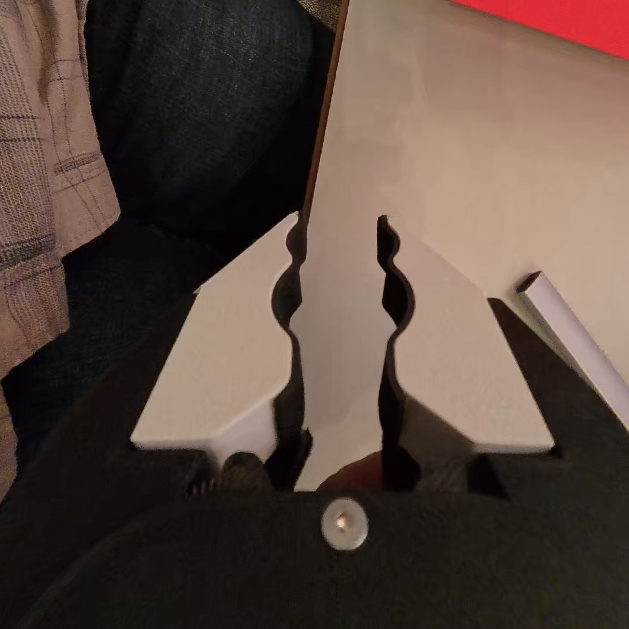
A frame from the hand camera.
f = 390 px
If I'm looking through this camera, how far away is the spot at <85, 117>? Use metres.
0.184

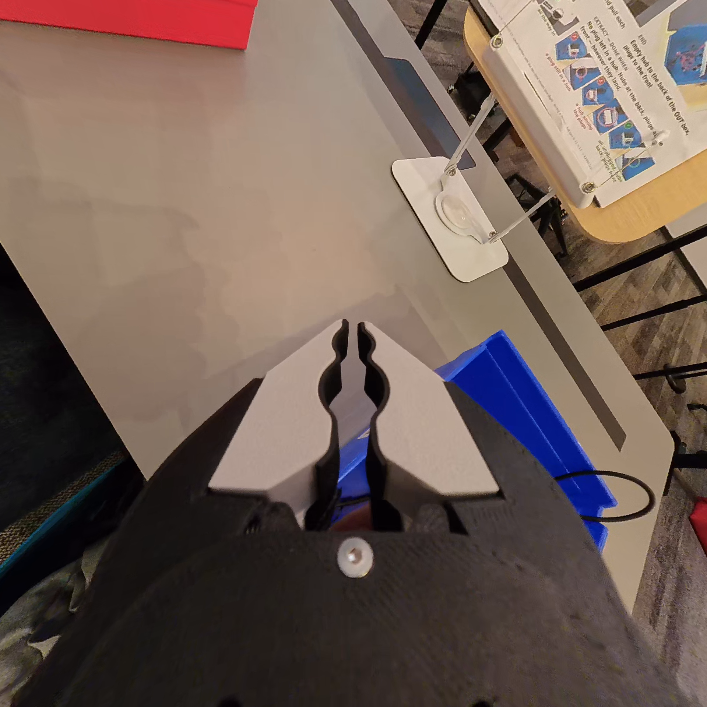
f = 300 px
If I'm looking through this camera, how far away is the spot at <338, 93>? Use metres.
0.467

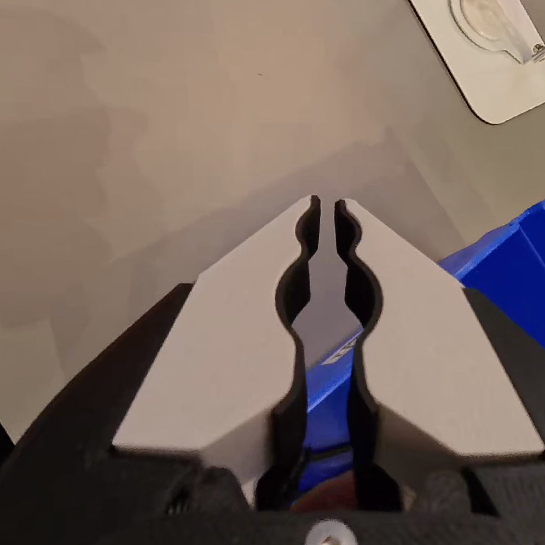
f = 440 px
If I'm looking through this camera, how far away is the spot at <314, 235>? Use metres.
0.127

